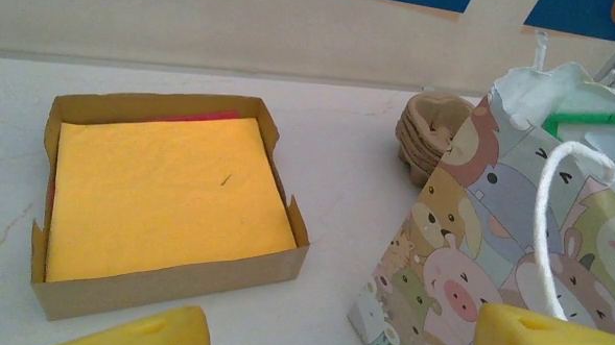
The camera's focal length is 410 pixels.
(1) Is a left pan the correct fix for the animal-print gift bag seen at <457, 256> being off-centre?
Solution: No.
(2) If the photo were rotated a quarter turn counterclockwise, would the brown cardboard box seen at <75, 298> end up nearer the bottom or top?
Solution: Bottom.
